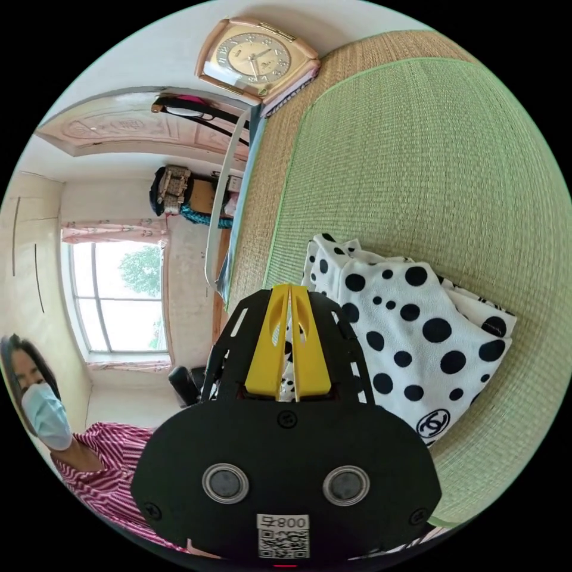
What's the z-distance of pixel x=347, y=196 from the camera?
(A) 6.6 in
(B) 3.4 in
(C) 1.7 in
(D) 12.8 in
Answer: A
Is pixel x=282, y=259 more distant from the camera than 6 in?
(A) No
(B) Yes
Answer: B
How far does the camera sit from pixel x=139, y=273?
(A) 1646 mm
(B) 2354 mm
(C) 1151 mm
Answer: A
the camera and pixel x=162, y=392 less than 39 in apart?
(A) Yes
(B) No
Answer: B
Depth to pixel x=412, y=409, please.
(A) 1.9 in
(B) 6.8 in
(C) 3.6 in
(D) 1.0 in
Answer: C
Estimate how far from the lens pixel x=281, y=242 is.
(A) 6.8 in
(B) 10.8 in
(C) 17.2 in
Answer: B
